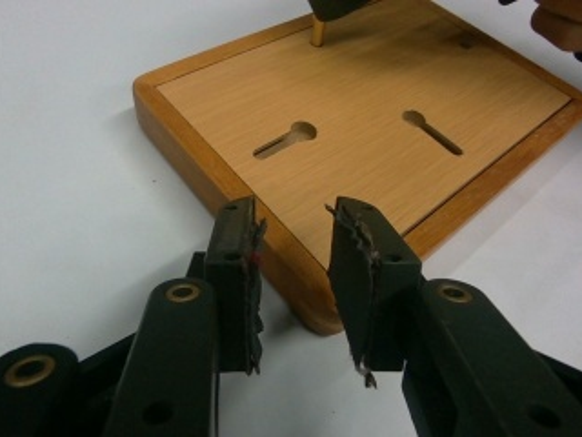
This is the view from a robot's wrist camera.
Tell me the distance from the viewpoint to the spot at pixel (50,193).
14.0 centimetres from the camera.
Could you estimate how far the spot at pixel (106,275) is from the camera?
Its depth is about 12.7 centimetres.
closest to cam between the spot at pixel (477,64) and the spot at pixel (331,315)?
The spot at pixel (331,315) is closer to the camera.
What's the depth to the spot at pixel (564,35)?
About 18.8 centimetres.
